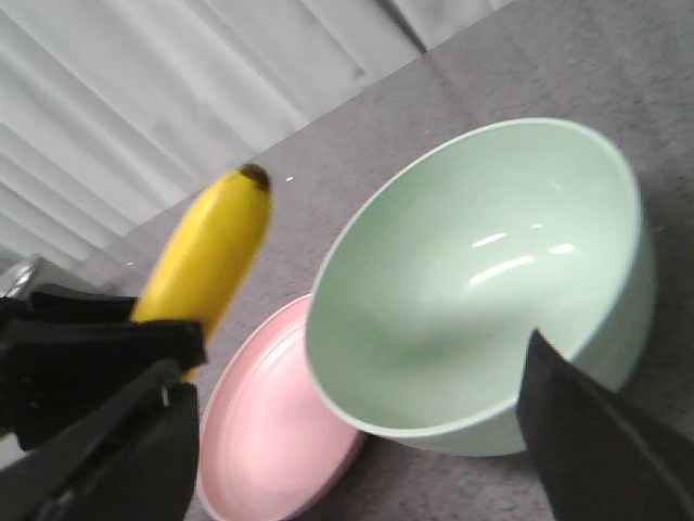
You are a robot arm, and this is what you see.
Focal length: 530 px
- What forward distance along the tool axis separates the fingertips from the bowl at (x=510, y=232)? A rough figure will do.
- 24cm.
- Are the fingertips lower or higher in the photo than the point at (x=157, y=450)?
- Higher.
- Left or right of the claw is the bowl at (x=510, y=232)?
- Right.
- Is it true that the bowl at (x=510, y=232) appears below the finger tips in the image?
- No.
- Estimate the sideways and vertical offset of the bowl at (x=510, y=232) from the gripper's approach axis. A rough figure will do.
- Right 11cm / down 5cm.
